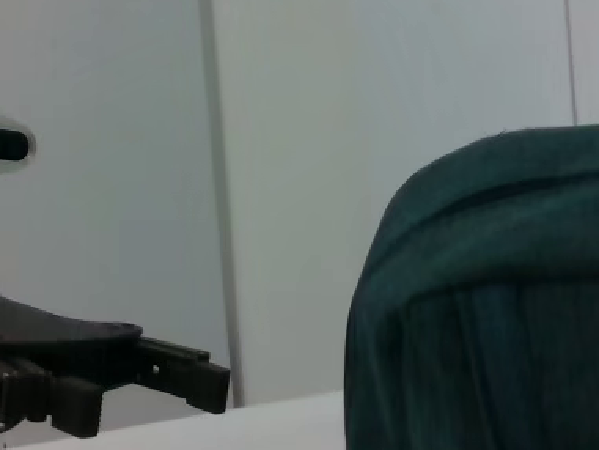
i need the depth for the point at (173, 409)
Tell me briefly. Approximately 1.49 m.
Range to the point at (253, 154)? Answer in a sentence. The depth is 1.31 m.
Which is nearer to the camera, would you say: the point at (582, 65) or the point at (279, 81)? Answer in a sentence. It's the point at (582, 65).
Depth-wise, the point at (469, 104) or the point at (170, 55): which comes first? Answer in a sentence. The point at (469, 104) is the nearer one.
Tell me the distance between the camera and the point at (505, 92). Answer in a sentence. It's about 0.82 m away.
